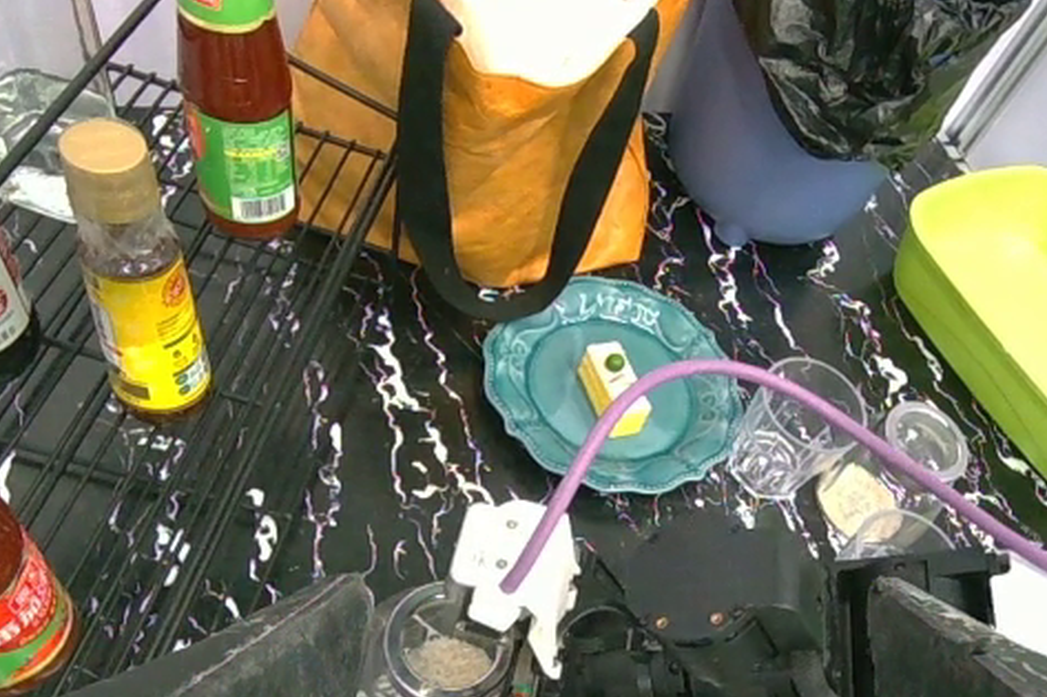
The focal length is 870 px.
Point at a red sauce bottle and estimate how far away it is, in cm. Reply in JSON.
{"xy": [235, 78], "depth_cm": 41.0}
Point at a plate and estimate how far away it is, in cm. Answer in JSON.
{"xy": [536, 350], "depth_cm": 68.2}
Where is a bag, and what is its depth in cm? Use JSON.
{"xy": [525, 182], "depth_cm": 60.4}
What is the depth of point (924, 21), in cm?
57.4
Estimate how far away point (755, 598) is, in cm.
31.9
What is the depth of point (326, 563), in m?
0.558
